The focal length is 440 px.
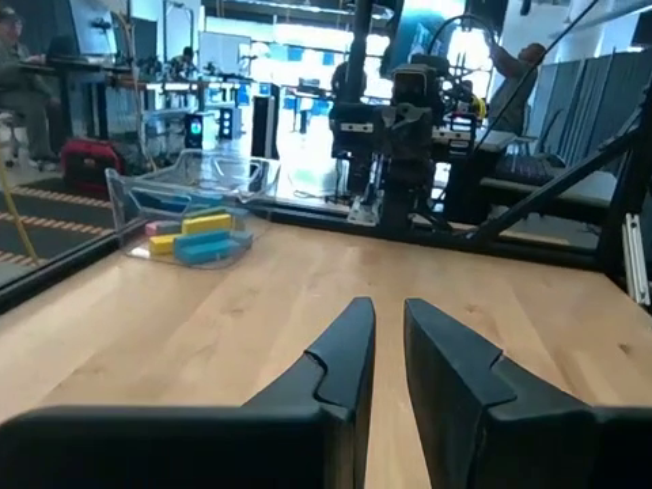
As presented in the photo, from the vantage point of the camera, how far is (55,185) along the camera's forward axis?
3.661 m

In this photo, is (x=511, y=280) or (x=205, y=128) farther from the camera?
(x=205, y=128)

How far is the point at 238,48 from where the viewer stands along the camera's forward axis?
4.210 m

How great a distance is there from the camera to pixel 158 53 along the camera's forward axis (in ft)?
13.669

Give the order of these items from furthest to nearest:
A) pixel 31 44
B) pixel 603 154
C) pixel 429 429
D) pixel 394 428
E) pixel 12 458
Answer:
pixel 31 44 > pixel 603 154 > pixel 394 428 > pixel 429 429 > pixel 12 458

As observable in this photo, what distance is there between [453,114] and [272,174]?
35.7cm

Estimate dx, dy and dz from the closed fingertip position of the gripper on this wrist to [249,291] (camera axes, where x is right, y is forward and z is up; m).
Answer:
(-0.104, 0.409, -0.034)

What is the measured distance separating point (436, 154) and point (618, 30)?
3.577 metres

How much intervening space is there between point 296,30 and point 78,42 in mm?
1911

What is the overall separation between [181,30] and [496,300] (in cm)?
445.9

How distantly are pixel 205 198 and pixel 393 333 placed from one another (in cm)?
36.5

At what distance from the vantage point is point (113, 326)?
0.420 meters

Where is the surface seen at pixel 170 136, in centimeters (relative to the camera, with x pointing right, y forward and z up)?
(-151.8, 438.8, 105.6)

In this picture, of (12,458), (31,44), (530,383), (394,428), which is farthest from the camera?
(31,44)

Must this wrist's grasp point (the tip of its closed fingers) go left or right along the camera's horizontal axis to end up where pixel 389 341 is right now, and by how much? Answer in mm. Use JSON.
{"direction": "right", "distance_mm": 49}

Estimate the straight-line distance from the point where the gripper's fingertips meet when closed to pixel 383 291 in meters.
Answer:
0.452

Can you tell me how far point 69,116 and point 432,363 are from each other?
4533mm

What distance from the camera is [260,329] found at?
44.3cm

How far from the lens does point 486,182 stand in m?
1.036

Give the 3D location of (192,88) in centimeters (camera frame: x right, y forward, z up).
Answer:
(-128.1, 429.9, 149.4)

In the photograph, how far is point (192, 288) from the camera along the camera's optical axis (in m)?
0.510

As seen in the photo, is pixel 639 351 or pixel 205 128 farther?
pixel 205 128

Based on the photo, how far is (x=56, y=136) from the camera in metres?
3.907

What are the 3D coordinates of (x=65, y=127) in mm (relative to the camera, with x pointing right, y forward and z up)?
(-2236, 3883, 1011)

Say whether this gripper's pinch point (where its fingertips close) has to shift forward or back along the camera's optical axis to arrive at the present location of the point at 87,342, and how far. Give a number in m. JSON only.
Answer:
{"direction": "forward", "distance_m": 0.284}

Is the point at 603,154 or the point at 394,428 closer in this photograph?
the point at 394,428

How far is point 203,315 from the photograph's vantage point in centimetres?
45.7
